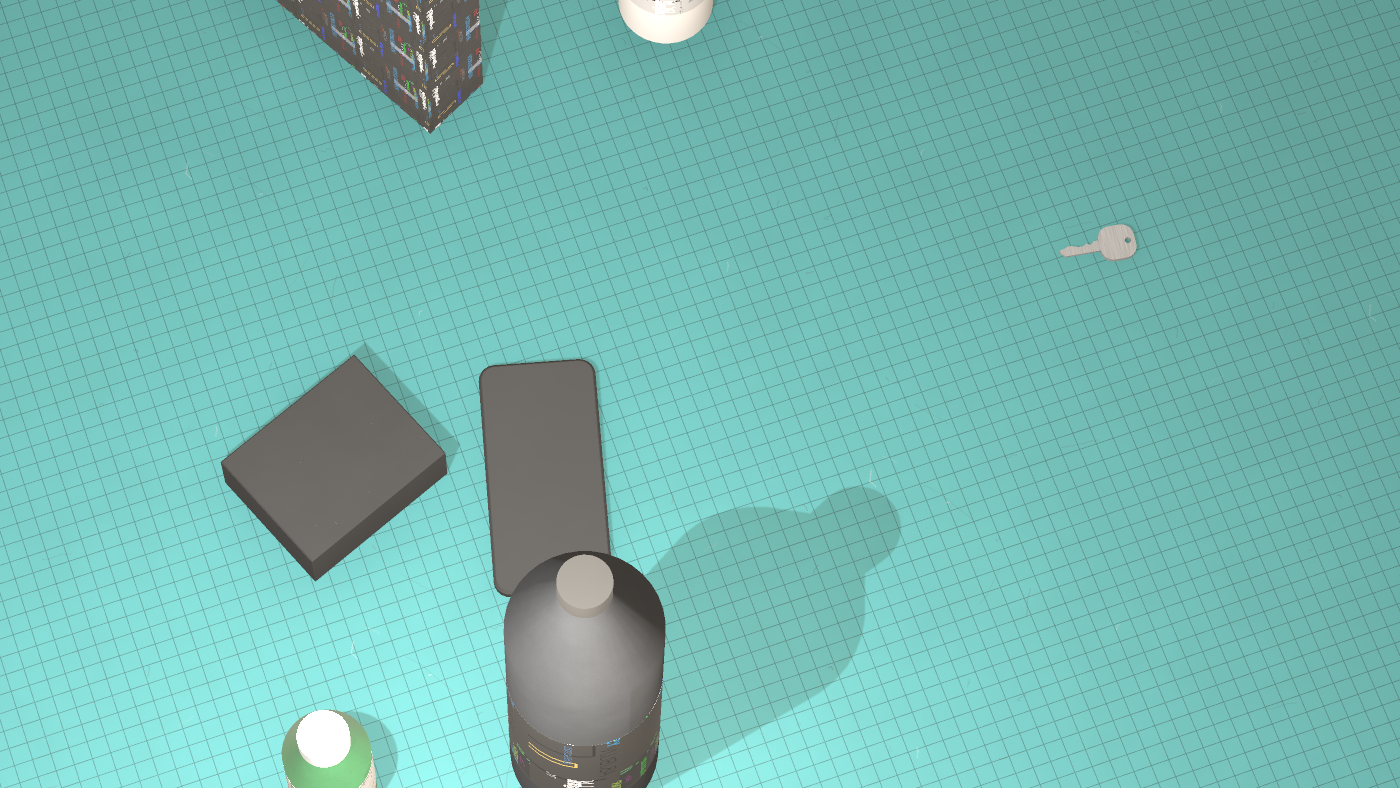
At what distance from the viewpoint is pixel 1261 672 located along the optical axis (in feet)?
8.40

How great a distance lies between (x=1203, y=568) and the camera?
8.474ft

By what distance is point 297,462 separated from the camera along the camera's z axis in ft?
8.37

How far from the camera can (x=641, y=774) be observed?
8.141 ft

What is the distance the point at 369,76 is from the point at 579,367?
9.28 inches

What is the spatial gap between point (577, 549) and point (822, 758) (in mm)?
194

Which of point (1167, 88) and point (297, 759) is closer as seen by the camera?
point (297, 759)

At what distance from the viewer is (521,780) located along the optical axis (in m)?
2.51

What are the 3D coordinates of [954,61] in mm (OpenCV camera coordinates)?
(161, -210, 2700)

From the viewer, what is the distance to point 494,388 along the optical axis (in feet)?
8.54

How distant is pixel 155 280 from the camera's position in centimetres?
263.2

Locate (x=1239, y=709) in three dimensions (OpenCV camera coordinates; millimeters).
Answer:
(322, 188, 2552)

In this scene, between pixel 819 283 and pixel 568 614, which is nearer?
pixel 568 614

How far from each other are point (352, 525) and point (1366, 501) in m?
0.62

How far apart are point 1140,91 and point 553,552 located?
48.2 centimetres

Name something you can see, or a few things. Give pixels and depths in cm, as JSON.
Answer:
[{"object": "bottle", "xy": [584, 674], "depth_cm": 228.4}, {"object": "key", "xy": [1108, 244], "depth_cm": 265.5}]

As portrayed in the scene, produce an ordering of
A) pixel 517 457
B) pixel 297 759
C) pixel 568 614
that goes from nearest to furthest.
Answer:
1. pixel 568 614
2. pixel 297 759
3. pixel 517 457

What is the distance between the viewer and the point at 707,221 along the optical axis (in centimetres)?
265.6
